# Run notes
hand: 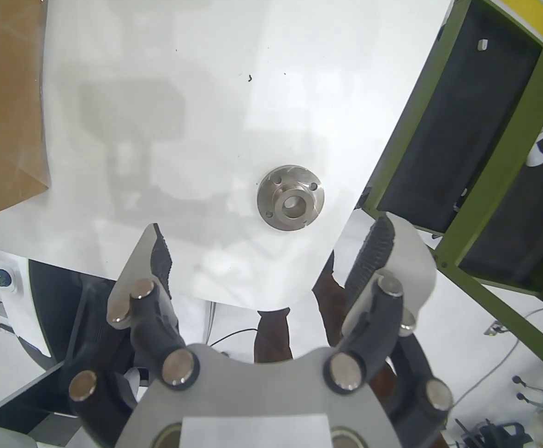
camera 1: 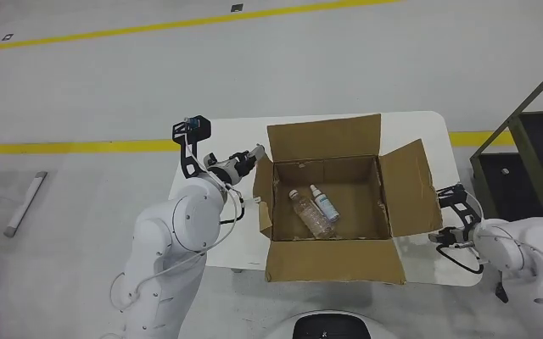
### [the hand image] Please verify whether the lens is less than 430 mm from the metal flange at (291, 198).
Yes.

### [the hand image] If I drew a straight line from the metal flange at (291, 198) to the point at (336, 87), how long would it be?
89 mm.

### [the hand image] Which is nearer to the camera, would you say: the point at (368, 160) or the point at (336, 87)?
The point at (336, 87).

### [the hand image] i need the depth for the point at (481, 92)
606 mm.

